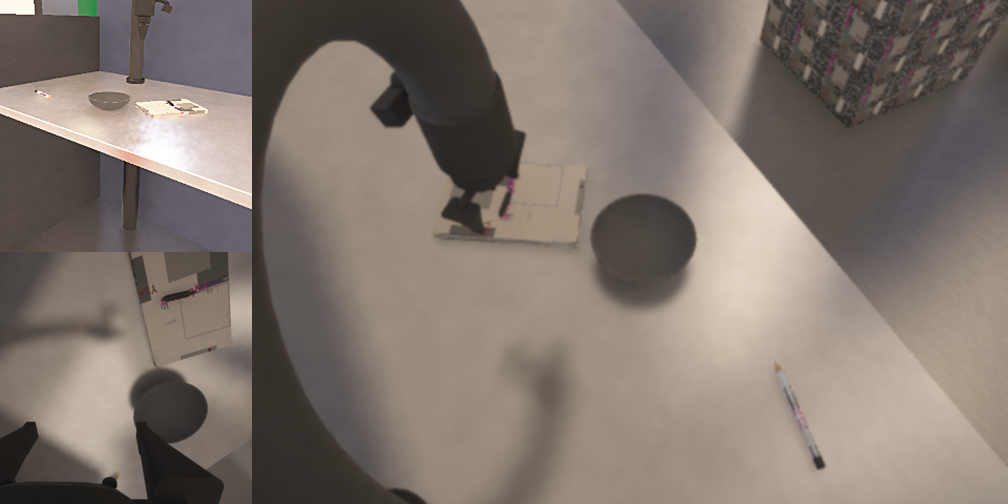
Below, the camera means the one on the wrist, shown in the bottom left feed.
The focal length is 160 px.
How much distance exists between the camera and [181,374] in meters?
0.343

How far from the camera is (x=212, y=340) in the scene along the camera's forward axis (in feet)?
1.021

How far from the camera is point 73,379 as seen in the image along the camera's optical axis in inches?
12.80

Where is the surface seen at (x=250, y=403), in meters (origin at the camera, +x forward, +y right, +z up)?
(0.386, 0.269, -0.057)

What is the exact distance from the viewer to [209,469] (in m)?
1.682

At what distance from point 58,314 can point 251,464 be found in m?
2.146

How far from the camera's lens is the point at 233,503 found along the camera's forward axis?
6.267 feet

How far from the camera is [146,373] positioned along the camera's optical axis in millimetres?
336

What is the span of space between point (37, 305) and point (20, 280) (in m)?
0.044

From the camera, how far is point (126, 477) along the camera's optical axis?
44.2 cm

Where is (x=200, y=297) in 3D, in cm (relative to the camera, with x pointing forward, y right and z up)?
(28.2, 11.9, 13.1)

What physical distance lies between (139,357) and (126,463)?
0.280 m

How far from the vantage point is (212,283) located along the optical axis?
0.907 feet

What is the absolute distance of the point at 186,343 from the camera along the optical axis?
1.011 feet

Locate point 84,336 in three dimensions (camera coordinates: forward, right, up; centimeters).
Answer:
(29.6, -7.7, 7.7)
